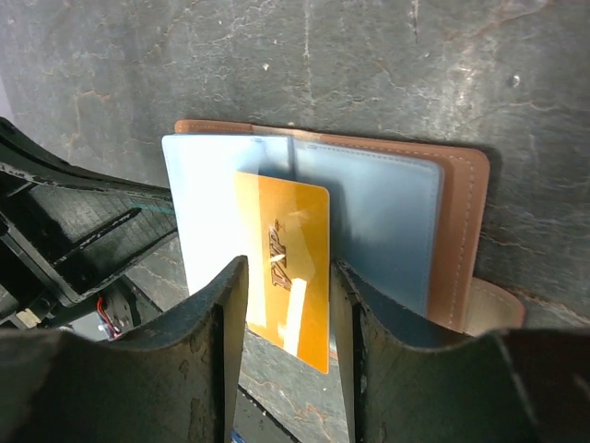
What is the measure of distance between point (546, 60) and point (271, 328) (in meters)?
0.148

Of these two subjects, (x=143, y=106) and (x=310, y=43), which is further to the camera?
(x=143, y=106)

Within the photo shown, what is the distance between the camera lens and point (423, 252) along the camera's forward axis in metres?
0.122

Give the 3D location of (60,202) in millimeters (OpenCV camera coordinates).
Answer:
(-120, -10, 184)

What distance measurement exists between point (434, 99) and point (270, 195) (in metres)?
0.073

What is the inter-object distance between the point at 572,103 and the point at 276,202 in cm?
10.2

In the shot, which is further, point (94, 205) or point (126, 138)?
point (126, 138)

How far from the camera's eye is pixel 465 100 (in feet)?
0.337

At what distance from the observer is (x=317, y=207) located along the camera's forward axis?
139mm

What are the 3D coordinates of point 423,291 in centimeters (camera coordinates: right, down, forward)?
(4.6, 2.4, 12.7)

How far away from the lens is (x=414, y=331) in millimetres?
75

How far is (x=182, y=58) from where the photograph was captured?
18.8 centimetres

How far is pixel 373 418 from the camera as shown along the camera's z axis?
7.6 cm

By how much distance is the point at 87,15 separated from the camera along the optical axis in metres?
0.249

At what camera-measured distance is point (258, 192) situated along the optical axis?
0.517 ft

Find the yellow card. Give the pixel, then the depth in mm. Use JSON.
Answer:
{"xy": [281, 232], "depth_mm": 154}

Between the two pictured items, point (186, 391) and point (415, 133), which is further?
point (415, 133)

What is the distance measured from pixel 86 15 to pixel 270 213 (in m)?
0.216
